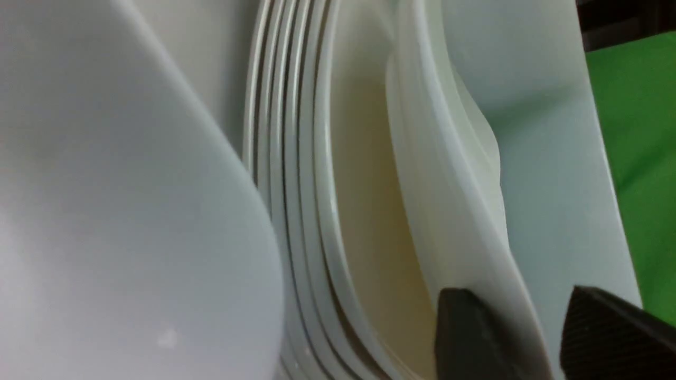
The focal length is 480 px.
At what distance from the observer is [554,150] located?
1.292 feet

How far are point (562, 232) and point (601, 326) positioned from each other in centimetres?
28.3

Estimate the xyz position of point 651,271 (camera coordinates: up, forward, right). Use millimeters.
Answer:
(-54, 360, 227)

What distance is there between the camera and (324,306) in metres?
0.155

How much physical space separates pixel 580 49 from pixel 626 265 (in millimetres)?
159

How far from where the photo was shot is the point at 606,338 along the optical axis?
10.2cm

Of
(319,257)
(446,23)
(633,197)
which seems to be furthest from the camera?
(633,197)

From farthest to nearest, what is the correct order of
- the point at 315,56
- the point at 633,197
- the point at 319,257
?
the point at 633,197
the point at 315,56
the point at 319,257

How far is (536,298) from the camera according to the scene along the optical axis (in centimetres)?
35.4

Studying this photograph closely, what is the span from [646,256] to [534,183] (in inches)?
3.80

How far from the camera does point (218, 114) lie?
213 millimetres

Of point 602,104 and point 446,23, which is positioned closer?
point 446,23

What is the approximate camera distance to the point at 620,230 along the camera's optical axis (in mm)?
347

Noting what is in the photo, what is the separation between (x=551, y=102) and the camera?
0.395m

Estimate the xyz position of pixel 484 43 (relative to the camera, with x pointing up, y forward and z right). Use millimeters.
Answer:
(109, 338, 97)

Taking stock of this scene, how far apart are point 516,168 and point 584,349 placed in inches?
12.38

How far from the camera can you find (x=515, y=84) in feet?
1.228

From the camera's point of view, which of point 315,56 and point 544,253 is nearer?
point 315,56

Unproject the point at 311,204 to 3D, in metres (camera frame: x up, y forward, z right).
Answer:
(-0.002, 0.159, -0.012)

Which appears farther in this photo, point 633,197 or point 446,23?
point 633,197

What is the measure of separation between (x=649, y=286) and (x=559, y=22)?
0.204 m

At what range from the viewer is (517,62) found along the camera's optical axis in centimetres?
35.6

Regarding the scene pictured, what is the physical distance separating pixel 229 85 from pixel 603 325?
0.182 metres
